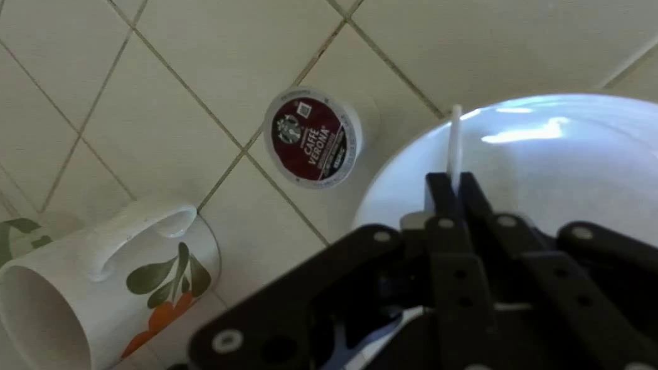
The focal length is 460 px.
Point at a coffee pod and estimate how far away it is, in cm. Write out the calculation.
Pixel: (321, 124)
Edges: (313, 188), (324, 93)
Size in the image = √((324 − 313)² + (188 − 93)²) = 96 px
Physical size ≈ 4.8 cm
Distance = focal length × physical size ÷ size in the image = 460 × 4.8 ÷ 96 = 23.0 cm
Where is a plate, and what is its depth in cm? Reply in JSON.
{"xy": [616, 162], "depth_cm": 20.1}
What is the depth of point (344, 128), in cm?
21.0
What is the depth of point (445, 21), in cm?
22.3
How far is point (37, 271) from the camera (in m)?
0.243
